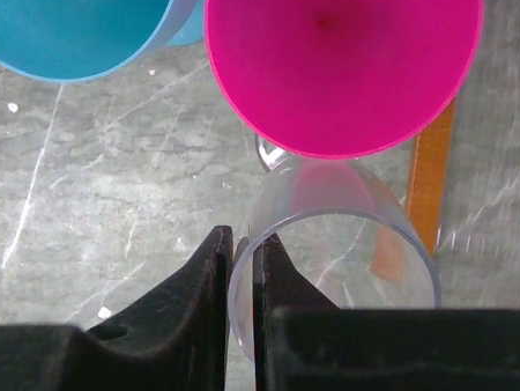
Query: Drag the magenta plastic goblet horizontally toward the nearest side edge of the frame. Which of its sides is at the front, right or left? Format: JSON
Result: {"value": "right"}
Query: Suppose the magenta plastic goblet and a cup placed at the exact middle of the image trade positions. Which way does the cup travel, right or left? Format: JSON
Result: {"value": "right"}
